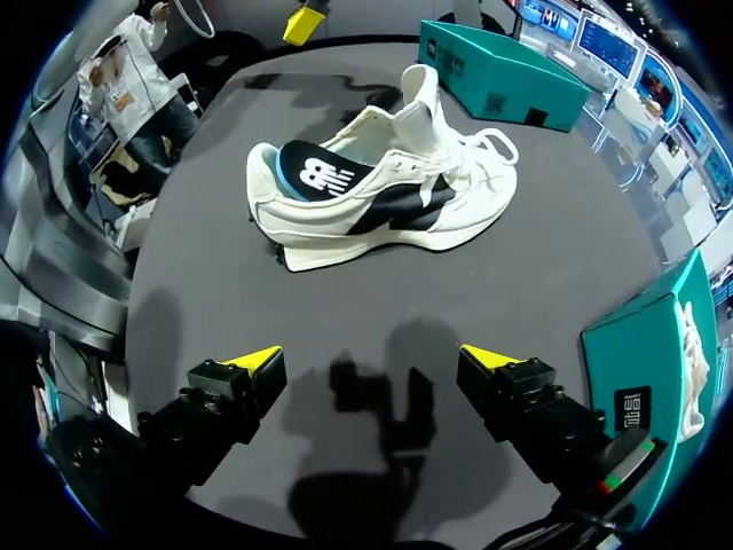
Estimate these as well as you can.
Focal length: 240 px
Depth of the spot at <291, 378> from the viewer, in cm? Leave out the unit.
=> 20.1
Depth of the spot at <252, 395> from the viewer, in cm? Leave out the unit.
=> 7.1
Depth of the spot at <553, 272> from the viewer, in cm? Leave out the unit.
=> 23.5
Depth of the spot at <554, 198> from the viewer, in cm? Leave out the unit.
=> 28.4
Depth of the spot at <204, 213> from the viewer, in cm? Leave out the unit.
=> 29.0
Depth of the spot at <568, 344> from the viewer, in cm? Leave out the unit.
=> 19.7
